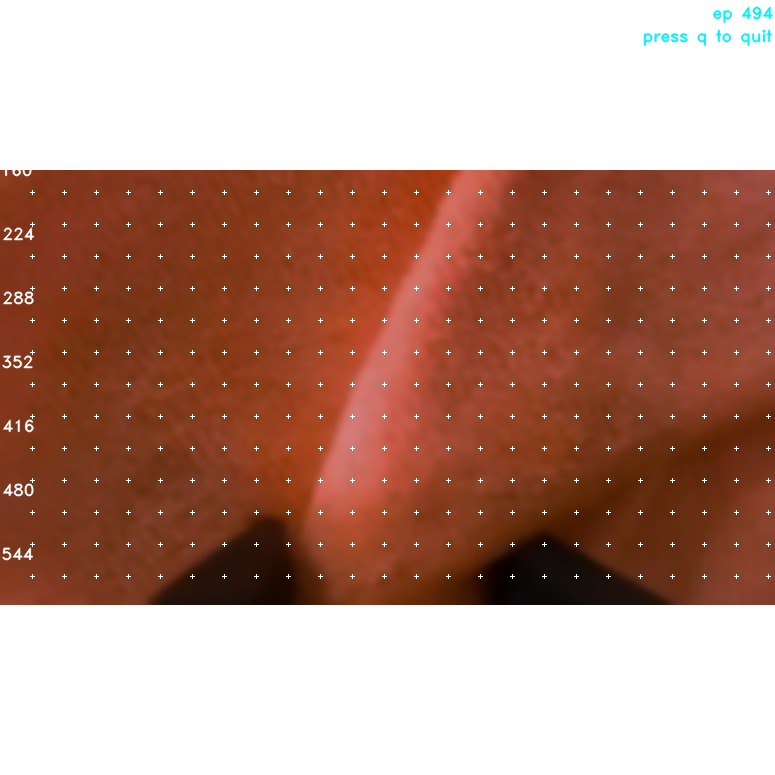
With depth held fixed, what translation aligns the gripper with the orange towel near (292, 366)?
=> Approximately 1.7 centimetres left and 3.0 centimetres up.
